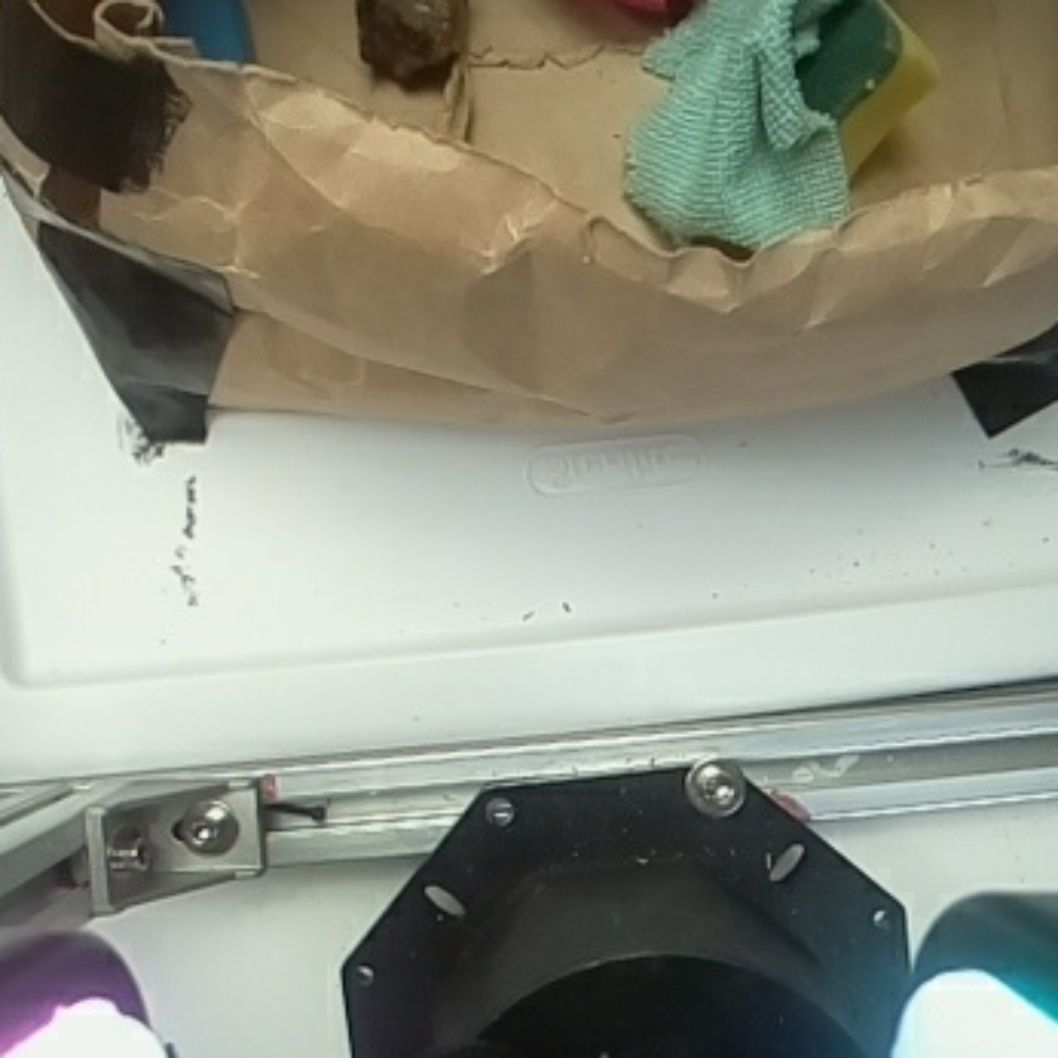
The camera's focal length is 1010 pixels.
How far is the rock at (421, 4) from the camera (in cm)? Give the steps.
True span: about 2.8 cm
Opposite edges: (356, 4), (466, 4)
Span in the image = 466 - 356 = 110 px
Depth = focal length * true span / span in the image = 1010 * 2.8 / 110 = 25.7 cm
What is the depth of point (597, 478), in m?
0.294
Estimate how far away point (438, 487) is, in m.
0.296
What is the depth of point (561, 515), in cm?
29.5
